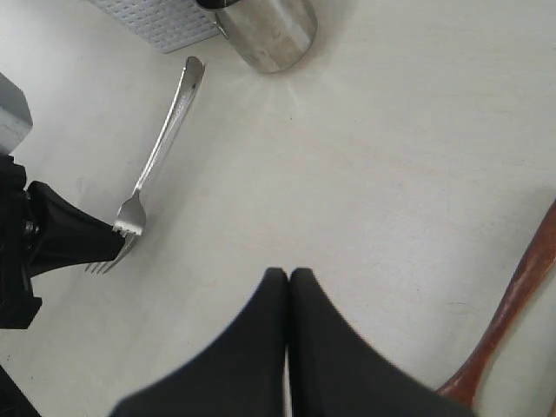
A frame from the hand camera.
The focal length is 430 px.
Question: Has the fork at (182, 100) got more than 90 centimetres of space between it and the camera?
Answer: no

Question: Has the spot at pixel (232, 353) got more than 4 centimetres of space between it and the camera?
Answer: yes

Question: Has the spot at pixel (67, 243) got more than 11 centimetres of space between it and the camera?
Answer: yes

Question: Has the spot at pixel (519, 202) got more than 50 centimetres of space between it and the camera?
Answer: no

